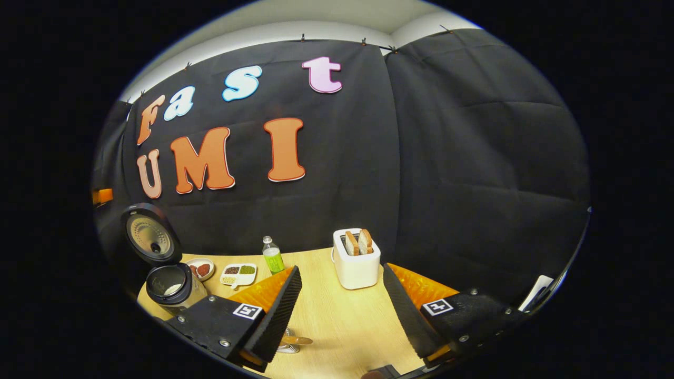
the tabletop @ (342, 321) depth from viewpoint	34.2 centimeters
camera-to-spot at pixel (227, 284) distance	46.0 centimeters
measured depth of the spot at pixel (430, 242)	70.9 centimeters
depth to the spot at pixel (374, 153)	80.8 centimeters
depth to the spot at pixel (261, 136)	65.4 centimeters
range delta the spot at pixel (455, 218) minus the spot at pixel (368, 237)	8.6 centimeters
